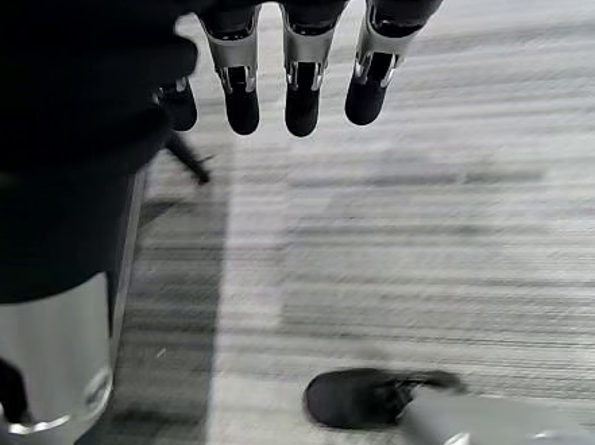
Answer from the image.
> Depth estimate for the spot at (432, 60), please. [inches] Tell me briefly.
24.5in or so.
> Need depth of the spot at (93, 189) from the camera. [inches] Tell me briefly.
2.3in or so.
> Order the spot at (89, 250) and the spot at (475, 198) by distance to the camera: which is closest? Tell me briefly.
The spot at (89, 250), by the look of it.
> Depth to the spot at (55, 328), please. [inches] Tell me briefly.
2.6in.
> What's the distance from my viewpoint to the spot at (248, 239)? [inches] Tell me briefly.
Depth: 23.6in.
